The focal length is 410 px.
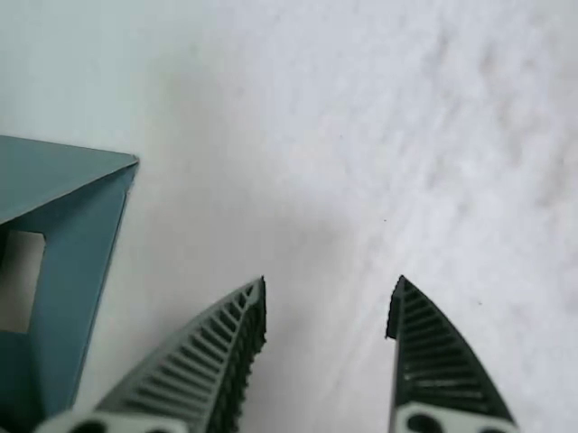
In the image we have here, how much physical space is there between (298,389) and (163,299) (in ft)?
0.20

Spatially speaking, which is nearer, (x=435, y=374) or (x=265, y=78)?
(x=435, y=374)

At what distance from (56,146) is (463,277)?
0.17 metres

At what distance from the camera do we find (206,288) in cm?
16.1

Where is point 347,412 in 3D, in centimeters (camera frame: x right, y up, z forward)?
(2.4, -7.1, 14.6)

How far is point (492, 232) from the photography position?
0.474 ft

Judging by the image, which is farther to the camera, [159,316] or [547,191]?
[159,316]

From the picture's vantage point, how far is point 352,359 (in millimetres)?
148

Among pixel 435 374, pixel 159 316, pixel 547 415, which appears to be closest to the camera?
pixel 435 374

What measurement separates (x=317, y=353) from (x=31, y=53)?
0.613ft

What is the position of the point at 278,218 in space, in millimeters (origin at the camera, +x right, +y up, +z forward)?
(-1, -3, 160)

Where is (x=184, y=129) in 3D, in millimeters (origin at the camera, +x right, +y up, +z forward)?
(-40, 35, 173)

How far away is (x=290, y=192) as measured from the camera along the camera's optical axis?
6.32 inches

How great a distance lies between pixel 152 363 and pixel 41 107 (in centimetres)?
14.9

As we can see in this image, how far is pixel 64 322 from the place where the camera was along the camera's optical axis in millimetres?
166

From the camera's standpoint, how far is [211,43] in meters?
0.17

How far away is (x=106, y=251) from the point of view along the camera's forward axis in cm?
16.8

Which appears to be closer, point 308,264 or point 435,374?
point 435,374

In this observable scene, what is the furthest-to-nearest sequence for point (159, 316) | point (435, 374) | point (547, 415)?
1. point (159, 316)
2. point (547, 415)
3. point (435, 374)

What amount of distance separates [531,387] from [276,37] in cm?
15.9

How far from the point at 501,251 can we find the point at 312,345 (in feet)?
0.24

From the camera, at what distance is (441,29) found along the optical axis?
0.515 ft

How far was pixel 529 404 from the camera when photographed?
0.14 meters
